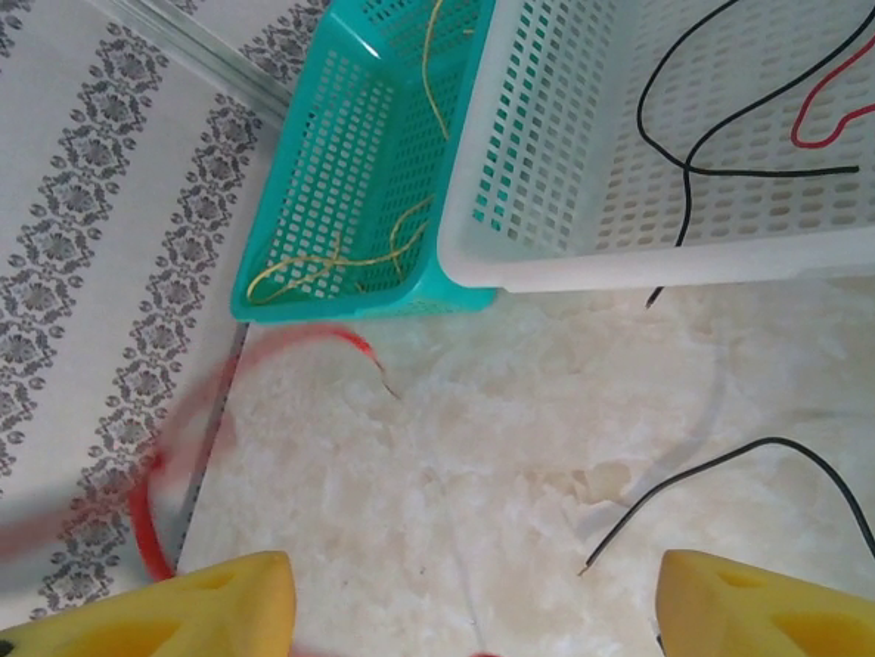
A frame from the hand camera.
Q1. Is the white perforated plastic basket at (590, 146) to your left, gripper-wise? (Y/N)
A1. N

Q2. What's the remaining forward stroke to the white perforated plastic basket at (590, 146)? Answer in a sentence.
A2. The forward distance from the fingertips along the gripper's axis to the white perforated plastic basket at (590, 146) is 37.2 centimetres.

